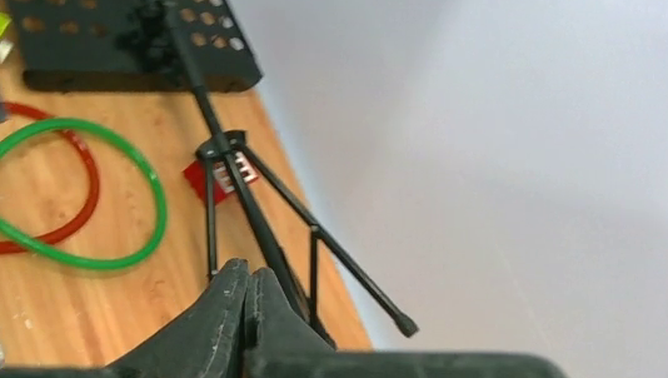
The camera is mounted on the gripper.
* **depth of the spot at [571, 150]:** 697 mm
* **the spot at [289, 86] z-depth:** 924 mm
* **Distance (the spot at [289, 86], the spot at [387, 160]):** 224 mm
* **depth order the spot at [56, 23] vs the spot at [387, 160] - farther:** The spot at [387, 160]
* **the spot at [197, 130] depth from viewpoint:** 767 mm
